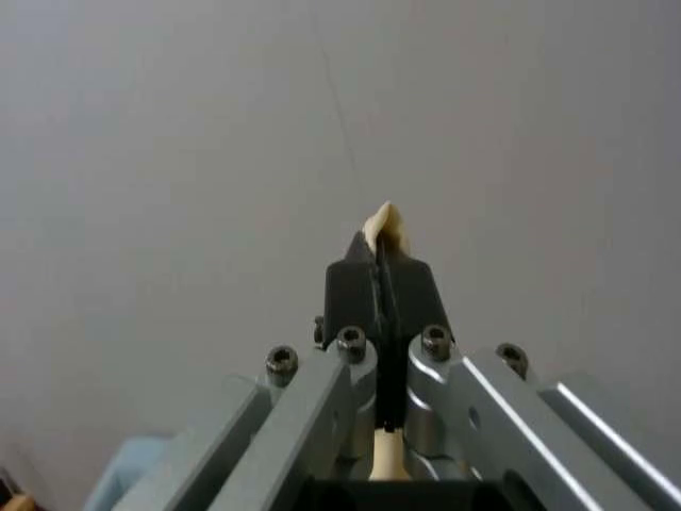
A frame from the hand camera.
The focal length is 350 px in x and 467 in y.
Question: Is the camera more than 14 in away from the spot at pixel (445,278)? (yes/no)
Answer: yes

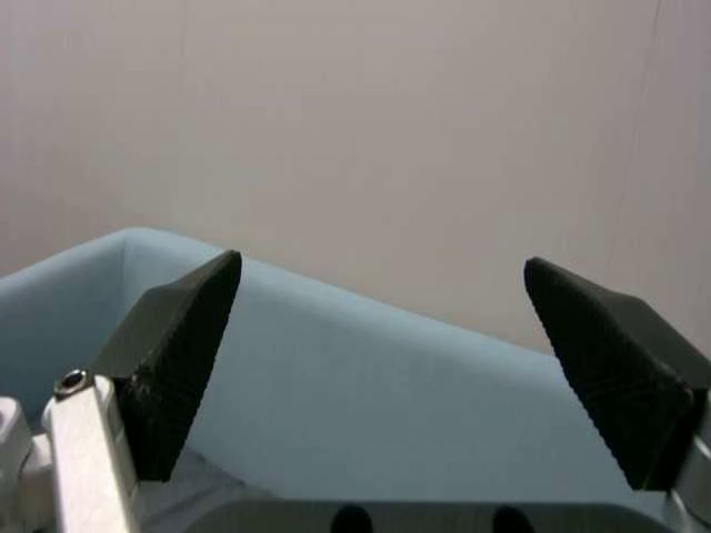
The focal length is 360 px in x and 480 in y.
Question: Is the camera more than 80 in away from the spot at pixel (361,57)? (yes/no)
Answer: no

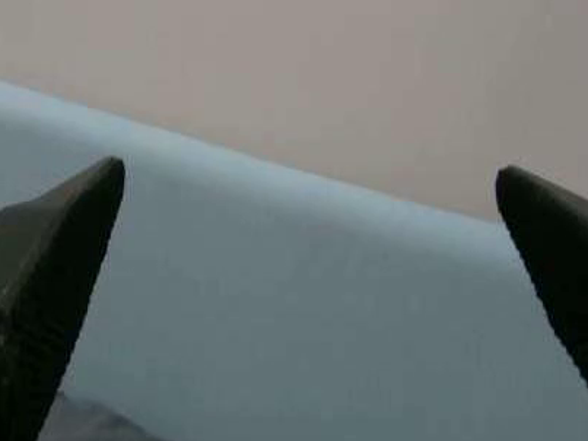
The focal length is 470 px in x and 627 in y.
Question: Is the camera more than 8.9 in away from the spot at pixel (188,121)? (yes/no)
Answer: yes

